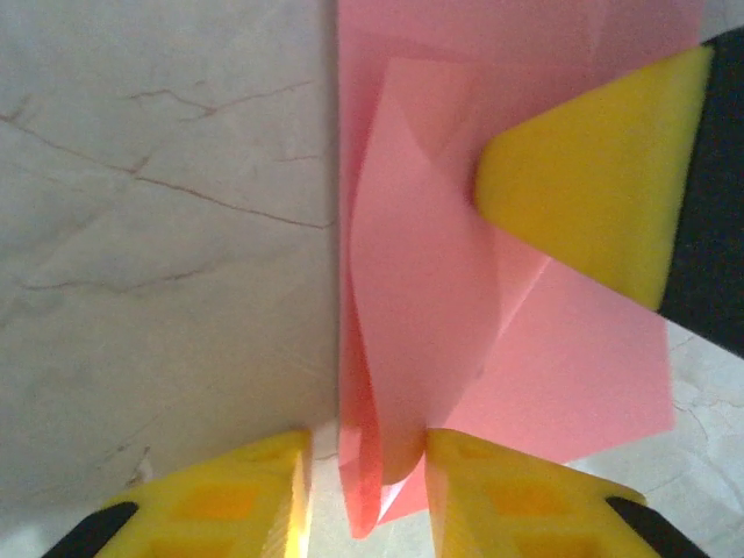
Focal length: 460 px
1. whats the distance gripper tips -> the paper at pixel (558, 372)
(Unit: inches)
2.5 inches
